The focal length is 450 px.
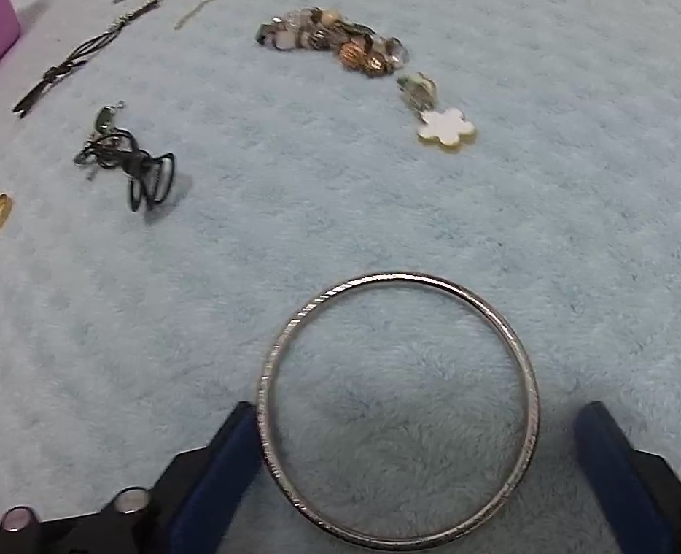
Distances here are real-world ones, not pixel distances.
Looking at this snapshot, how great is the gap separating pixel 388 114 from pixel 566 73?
0.265 ft

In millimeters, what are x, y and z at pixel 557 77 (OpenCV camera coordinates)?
(87, -85, 158)

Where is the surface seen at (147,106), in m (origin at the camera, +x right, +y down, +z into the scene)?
(-0.095, -0.081, 0.191)

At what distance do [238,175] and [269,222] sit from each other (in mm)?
27

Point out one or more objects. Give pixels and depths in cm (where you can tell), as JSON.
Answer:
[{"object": "silver bangle", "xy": [337, 313]}, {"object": "white flower charm", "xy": [448, 125], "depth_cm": 14.8}, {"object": "beaded bracelet", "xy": [337, 42]}]

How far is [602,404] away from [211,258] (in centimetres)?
12.1

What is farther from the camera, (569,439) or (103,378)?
(103,378)

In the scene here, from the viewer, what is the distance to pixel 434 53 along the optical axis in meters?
0.175

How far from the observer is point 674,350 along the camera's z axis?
9.9 cm

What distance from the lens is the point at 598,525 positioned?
0.083 meters

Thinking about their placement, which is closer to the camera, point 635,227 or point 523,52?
point 635,227

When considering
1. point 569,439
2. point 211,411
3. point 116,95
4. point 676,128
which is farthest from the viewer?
point 116,95

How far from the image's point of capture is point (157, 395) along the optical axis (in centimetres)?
12.0

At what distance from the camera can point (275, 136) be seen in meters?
0.161

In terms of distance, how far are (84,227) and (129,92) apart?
8.8 centimetres

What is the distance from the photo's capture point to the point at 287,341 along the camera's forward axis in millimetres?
121

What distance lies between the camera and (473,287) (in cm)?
11.9

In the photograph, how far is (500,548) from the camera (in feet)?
0.284
